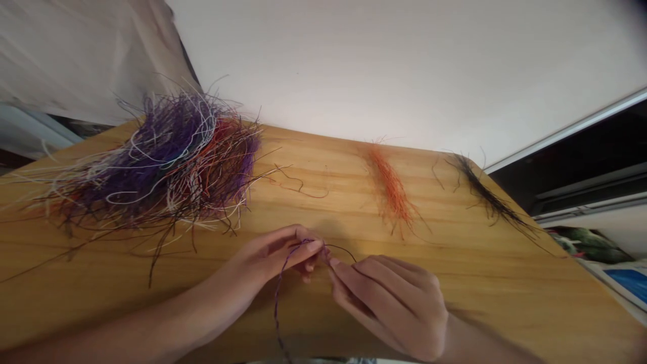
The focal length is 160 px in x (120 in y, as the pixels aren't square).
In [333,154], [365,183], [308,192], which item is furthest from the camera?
[333,154]

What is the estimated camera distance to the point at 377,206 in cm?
28.3

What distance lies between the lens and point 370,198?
293 mm

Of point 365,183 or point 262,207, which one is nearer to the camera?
point 262,207

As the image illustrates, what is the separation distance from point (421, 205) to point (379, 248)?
5.81 inches

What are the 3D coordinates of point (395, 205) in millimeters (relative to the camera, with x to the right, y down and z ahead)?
(133, 55, 290)

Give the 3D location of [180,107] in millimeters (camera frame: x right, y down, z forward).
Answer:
(-249, -174, 277)

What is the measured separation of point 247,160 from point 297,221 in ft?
0.55

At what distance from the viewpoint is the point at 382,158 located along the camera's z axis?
15.43 inches

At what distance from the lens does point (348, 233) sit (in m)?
0.23

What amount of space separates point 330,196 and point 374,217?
0.09 meters

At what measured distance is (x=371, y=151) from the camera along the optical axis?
0.41 meters

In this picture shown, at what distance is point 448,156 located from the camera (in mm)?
437

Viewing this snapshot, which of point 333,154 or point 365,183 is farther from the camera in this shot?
point 333,154

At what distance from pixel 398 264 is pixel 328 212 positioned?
0.14 m

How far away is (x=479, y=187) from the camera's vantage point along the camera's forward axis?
0.36 metres

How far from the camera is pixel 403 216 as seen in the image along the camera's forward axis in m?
0.27

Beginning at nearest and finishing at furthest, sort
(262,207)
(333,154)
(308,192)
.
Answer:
(262,207) < (308,192) < (333,154)

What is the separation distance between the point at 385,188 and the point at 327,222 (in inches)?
6.04

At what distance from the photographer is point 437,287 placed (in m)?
0.12

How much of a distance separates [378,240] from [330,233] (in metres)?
0.07

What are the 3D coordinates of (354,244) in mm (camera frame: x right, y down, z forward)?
(45, 117, 225)
